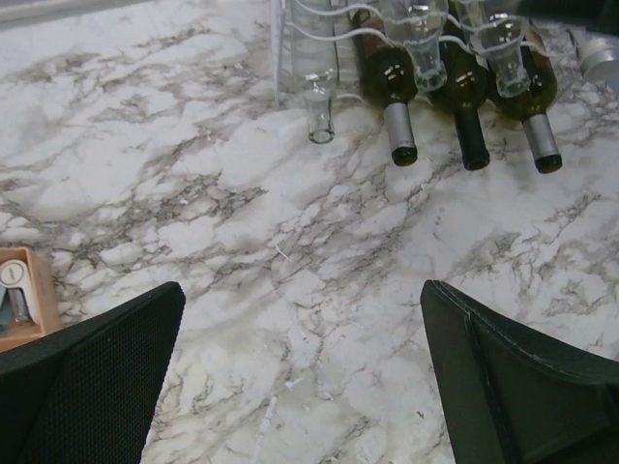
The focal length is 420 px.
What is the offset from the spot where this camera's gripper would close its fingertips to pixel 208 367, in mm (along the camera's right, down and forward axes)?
(-93, 108, 247)

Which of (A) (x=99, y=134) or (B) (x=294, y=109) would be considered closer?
(A) (x=99, y=134)

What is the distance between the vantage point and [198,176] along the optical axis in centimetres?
47.5

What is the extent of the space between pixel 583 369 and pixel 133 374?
0.102 m

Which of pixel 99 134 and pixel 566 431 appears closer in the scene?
pixel 566 431

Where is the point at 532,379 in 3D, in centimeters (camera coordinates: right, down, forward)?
(4.1, 2.7, 7.4)

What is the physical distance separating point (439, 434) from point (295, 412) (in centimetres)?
14.2

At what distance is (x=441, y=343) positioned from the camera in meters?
0.129

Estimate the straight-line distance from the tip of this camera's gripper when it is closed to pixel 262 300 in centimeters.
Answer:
28.7

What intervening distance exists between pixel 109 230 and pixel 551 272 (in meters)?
0.497

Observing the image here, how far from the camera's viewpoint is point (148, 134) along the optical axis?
1.601 ft

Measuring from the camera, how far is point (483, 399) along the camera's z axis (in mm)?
96

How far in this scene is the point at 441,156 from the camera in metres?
0.528

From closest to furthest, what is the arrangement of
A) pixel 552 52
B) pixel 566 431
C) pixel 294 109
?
pixel 566 431 < pixel 294 109 < pixel 552 52

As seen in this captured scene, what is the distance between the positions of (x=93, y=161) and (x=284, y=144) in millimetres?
214

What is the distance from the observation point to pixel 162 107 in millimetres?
505

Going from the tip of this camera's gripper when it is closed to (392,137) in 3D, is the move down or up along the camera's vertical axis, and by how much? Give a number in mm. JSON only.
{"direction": "up", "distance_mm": 127}

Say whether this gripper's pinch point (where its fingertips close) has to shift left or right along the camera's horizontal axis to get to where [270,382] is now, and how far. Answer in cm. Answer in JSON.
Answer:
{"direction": "left", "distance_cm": 3.4}

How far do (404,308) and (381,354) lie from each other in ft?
0.182

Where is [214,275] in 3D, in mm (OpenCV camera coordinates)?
(-97, 45, 432)

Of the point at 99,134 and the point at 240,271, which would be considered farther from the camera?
the point at 99,134

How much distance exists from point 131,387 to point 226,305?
0.317 metres

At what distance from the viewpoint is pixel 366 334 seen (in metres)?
0.427

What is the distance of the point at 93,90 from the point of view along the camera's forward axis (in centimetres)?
50.3

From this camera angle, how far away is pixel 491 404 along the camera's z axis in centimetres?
9.1

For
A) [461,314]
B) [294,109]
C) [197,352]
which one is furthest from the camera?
[294,109]

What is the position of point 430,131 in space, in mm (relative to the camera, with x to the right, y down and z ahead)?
(158, -130, 542)
